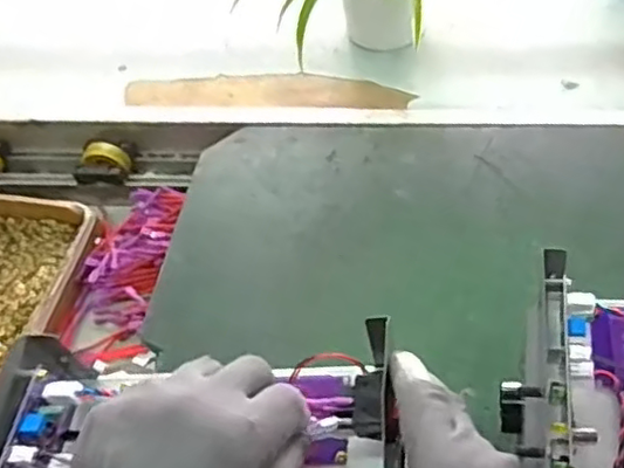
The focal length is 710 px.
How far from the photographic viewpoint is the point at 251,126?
784 millimetres

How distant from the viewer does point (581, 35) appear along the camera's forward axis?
2.627 ft

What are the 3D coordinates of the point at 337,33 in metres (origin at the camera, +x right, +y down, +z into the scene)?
(0.034, -0.241, 0.860)

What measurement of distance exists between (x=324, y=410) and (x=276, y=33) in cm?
52.1

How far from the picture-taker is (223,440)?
300 mm

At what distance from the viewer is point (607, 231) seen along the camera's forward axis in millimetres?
616

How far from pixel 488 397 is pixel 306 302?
0.586ft

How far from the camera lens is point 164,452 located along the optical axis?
299 millimetres

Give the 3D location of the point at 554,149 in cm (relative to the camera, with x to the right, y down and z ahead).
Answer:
(24.2, -8.5, 67.9)

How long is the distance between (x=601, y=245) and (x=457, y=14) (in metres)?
0.36

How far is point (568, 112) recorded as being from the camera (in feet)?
2.31

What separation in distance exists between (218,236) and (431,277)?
0.20 meters

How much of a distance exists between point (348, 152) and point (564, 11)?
0.34 meters

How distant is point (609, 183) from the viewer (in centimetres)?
64.5

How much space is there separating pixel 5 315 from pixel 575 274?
0.54 m

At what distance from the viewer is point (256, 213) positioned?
0.70 metres

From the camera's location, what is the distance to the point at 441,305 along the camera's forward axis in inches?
23.92

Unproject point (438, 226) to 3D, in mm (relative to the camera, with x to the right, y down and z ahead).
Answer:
(120, -7, 659)
